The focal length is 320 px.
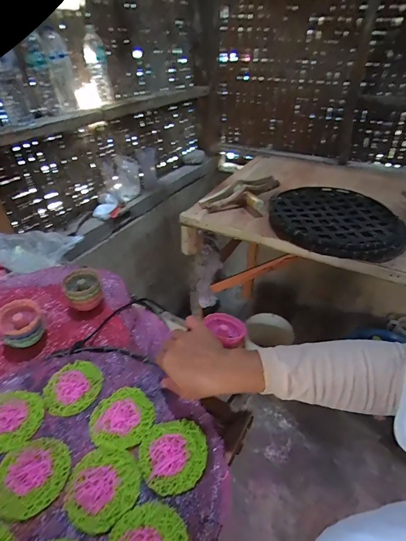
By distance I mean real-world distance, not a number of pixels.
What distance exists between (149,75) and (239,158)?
1.928ft

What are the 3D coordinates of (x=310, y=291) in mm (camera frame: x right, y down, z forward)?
(697, 136, 2070)

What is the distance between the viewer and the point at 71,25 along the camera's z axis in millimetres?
963

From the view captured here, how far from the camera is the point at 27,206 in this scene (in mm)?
1034

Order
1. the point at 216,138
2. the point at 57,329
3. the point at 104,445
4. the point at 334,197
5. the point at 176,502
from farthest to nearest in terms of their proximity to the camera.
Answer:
the point at 216,138, the point at 334,197, the point at 57,329, the point at 104,445, the point at 176,502

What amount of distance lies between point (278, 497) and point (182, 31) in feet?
6.441

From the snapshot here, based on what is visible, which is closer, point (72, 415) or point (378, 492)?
point (72, 415)

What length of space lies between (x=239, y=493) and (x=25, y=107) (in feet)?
4.884

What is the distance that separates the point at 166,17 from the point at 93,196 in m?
0.769

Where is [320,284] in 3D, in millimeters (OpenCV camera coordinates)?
(718, 87, 1952)

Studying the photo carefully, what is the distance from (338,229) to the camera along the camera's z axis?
0.884 m

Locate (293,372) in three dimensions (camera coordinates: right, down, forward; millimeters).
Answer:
(98, 110, 344)

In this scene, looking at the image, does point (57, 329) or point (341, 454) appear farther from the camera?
point (341, 454)

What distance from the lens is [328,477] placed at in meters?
1.286

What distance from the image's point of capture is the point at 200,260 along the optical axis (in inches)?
46.30

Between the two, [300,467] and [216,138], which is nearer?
[300,467]

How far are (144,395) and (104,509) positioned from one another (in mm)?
131

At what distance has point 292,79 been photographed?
1312mm

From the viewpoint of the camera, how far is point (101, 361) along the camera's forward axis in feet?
1.570

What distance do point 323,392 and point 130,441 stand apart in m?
0.235

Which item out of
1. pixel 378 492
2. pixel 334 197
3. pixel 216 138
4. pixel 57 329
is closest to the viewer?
pixel 57 329

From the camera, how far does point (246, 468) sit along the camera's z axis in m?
1.293

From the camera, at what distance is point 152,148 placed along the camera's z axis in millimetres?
1419
